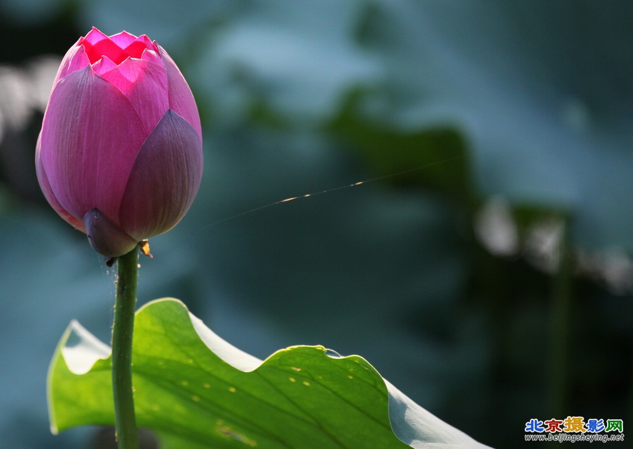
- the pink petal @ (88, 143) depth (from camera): 48 cm
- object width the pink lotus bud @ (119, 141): 8 cm
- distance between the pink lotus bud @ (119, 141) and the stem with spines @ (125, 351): 10 cm
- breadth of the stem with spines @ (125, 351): 1 cm
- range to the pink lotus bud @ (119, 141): 48 cm
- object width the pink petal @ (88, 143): 5 cm
